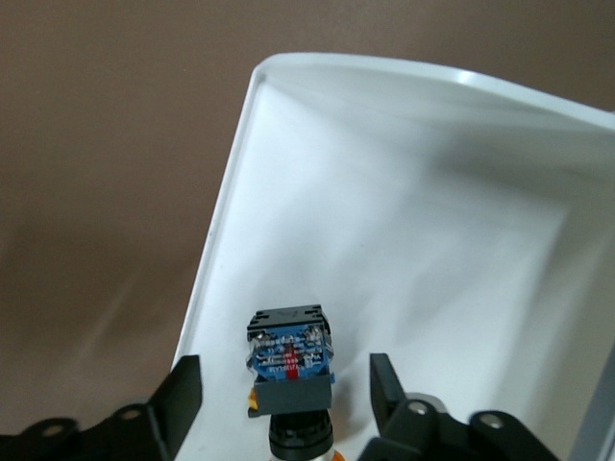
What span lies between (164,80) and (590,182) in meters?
0.373

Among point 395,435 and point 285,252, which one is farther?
point 285,252

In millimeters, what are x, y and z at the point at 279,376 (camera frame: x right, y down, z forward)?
(-13, 60, 154)

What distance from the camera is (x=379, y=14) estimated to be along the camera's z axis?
1.226 feet

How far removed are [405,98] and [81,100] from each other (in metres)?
0.371

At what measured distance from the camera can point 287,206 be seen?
18.6cm

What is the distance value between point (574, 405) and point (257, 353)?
0.154m

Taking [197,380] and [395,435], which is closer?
[395,435]

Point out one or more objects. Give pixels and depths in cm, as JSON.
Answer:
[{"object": "tray floor", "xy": [404, 212], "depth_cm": 19.2}]

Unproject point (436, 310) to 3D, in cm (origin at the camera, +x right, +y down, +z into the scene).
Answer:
(6.7, 4.2, 19.6)

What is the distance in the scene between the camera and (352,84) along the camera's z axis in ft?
0.480

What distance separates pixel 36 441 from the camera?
9.7 centimetres

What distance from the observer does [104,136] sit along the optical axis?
38.6cm

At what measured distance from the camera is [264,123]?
0.177 metres

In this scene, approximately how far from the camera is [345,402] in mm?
193

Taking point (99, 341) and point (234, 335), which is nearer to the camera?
point (234, 335)

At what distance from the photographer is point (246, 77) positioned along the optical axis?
14.94 inches

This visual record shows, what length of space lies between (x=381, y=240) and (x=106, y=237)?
326 mm
